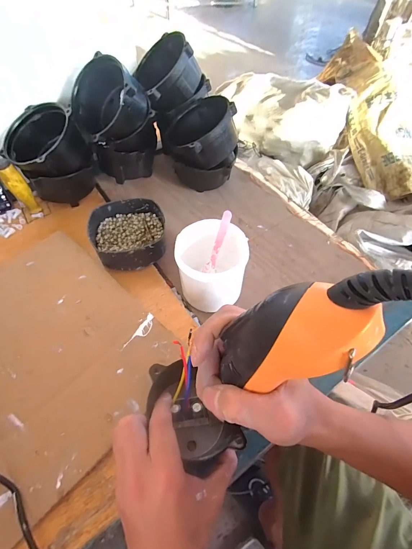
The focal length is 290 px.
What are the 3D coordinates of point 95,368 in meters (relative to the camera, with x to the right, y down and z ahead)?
(-0.140, 0.120, 0.364)

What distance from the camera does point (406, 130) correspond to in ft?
4.511

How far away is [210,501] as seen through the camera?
25.6cm

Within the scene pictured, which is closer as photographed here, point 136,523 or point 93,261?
point 136,523

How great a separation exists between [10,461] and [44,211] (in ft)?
1.374

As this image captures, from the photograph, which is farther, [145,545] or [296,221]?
[296,221]

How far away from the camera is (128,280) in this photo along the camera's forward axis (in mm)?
452

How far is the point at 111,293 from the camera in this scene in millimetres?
430

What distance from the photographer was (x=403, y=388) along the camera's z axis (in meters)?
1.164

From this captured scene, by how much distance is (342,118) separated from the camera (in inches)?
54.71

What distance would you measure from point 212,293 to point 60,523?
290 millimetres

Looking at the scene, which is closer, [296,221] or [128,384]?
[128,384]

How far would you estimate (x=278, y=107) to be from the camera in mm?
1397

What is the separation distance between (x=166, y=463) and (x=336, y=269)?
389mm

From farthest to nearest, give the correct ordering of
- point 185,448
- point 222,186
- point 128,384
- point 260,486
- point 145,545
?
1. point 260,486
2. point 222,186
3. point 128,384
4. point 185,448
5. point 145,545

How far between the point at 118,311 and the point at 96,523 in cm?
23.5

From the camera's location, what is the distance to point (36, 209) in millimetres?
548

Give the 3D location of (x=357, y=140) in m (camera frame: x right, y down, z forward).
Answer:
(0.729, -0.648, 1.384)

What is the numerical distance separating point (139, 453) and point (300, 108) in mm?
1531

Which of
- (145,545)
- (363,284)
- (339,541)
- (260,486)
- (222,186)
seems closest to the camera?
(363,284)

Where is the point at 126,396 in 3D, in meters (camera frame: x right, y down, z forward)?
(-0.096, 0.149, 0.347)

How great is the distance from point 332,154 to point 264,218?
3.410ft

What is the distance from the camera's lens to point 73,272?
0.455 metres
